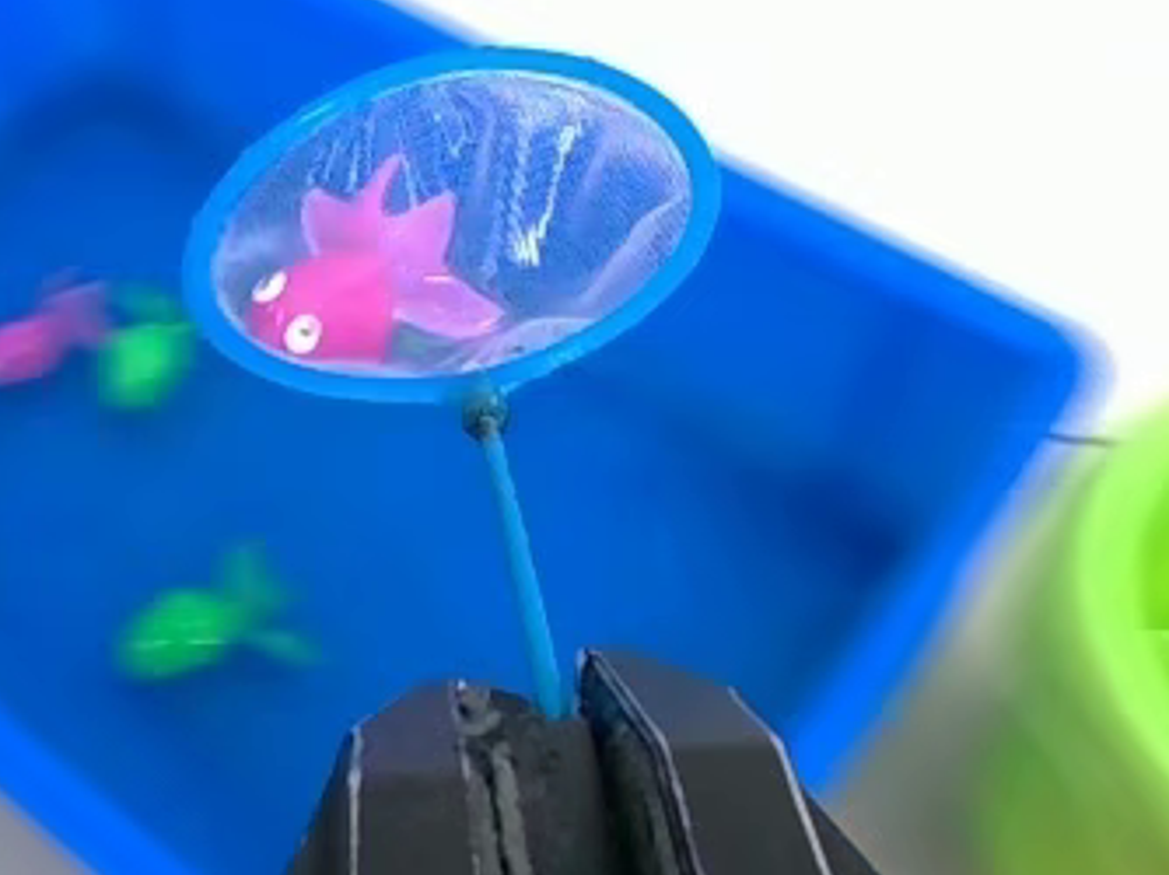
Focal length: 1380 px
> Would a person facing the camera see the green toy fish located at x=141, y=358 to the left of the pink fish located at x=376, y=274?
no
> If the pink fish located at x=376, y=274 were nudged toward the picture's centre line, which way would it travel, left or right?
right
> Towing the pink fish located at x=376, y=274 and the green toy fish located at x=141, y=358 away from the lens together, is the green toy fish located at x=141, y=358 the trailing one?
no
